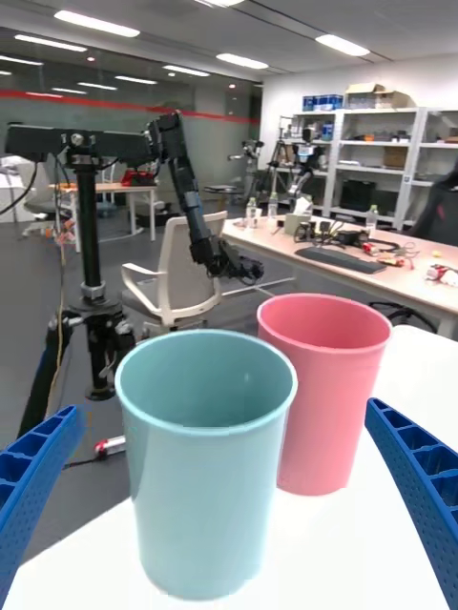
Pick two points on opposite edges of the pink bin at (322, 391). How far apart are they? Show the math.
True size ≈ 26.2 cm
Edge pixels: (320, 294), (342, 488)
Size in the image = √((342 - 320)² + (488 - 294)²) = 195 px
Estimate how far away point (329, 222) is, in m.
2.555
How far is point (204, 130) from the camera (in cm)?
744.3
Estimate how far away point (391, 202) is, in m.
6.822
